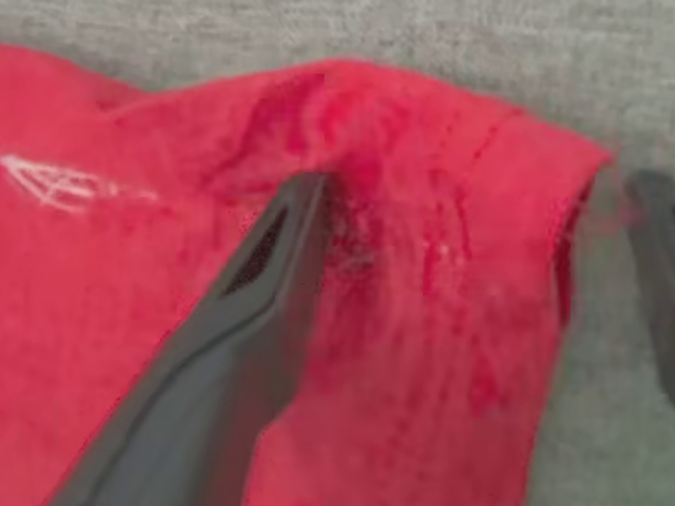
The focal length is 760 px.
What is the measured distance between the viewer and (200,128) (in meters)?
0.11

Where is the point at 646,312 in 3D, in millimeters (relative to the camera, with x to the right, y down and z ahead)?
(36, 7, 85)

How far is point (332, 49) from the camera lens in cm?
10.5

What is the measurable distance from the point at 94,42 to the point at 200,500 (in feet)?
0.25

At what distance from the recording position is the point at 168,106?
109 mm

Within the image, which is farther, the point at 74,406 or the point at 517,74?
the point at 74,406

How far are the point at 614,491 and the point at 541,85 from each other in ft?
0.17

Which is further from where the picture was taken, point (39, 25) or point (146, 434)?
point (39, 25)

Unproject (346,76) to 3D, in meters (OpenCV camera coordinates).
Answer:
(0.001, -0.024, 0.100)

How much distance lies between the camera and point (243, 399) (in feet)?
0.27

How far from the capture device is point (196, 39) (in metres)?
0.11

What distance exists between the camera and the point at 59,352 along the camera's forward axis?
0.396ft

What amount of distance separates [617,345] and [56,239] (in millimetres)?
83

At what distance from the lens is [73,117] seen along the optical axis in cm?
11.5

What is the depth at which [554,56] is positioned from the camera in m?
0.09

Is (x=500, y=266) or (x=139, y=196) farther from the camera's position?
(x=139, y=196)
